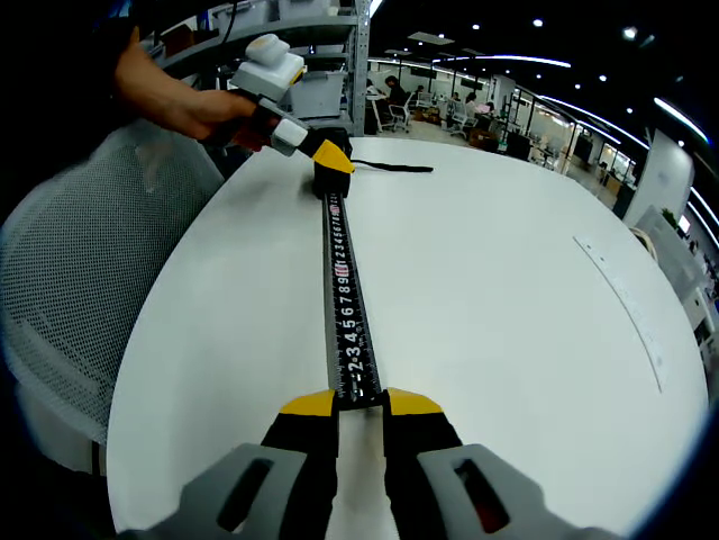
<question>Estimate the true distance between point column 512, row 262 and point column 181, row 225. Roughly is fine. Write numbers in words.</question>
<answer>Seventeen inches.</answer>
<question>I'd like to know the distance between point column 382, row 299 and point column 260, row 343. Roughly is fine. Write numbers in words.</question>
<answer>Four inches.</answer>
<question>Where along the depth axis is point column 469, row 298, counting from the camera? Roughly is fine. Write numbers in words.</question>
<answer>Seven inches.</answer>
